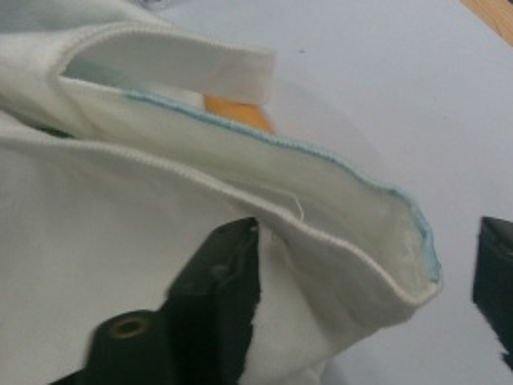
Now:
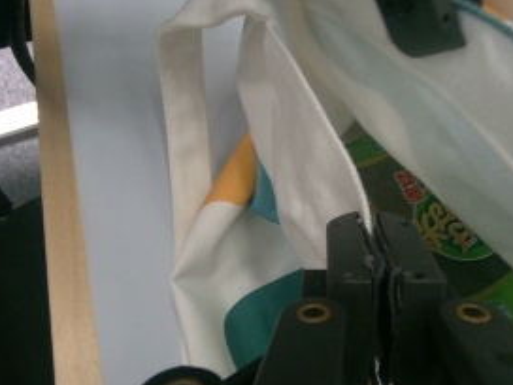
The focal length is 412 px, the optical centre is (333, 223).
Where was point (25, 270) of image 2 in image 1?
out of view
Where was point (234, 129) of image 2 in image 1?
out of view
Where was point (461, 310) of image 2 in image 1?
on the gripper
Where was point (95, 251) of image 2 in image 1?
out of view
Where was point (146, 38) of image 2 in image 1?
out of view
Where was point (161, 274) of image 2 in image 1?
out of view
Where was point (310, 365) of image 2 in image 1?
on the gripper
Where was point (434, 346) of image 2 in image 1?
on the gripper
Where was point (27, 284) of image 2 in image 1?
out of view
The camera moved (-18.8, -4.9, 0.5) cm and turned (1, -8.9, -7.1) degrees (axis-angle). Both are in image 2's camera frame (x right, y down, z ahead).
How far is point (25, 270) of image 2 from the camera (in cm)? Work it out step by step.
In image 1: out of view, so can't triangulate
Depth ≈ 31.7 cm
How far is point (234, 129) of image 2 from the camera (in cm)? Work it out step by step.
In image 1: out of view, so can't triangulate
Depth ≈ 27.9 cm
